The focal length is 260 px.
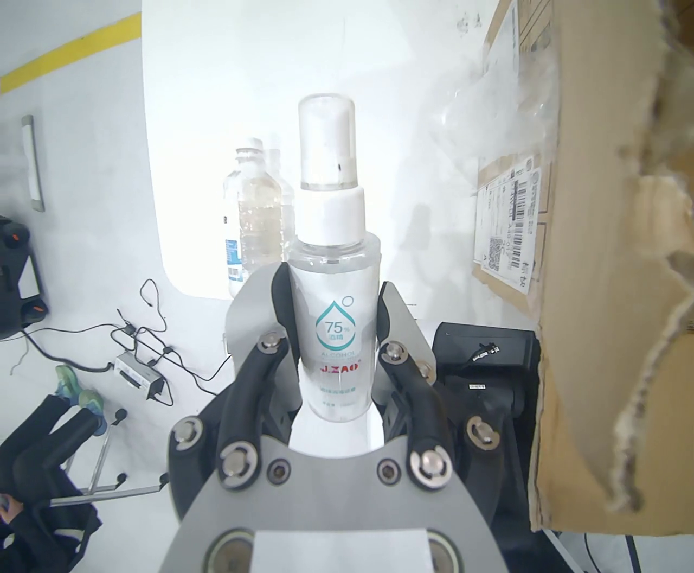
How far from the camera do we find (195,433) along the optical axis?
0.07 metres

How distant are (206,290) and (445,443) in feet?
1.30

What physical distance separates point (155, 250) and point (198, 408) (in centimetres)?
79.2

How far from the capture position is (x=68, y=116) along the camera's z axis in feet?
3.57

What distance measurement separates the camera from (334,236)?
0.10m

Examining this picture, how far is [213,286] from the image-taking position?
0.38 metres

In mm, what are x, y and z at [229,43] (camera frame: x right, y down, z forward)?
(-130, -297, 294)

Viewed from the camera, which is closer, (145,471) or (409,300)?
(409,300)

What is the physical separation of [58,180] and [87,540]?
1.77 m

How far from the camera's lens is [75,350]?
1395mm

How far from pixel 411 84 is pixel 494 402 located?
0.78m

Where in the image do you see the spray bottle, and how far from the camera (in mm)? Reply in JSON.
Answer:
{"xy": [331, 239], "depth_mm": 98}

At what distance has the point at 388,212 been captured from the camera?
0.30 meters

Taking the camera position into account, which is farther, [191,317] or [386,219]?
[191,317]

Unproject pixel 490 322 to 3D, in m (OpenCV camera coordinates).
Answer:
(0.184, 0.039, 0.305)

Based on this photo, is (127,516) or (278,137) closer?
(278,137)

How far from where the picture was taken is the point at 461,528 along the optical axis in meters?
0.05

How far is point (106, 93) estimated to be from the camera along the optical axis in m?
1.03

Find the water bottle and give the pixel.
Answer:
(245, 216)
